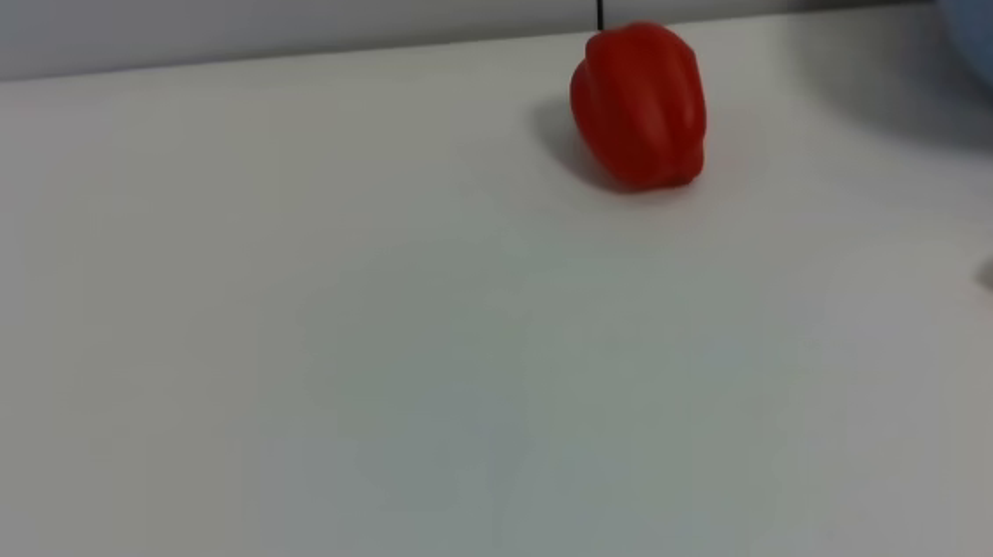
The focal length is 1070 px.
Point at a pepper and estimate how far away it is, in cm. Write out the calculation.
Location: (638, 106)
Edge pixels: (627, 27), (650, 187)
Size in pixels = √((650 − 627)² + (187 − 27)²) = 162 px
Physical size ≈ 8.2 cm
Depth = focal length × physical size ÷ size in pixels = 1070 × 8.2 ÷ 162 = 54.2 cm
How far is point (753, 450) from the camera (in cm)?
44.3
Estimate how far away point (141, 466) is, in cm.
45.6
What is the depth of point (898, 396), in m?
0.458
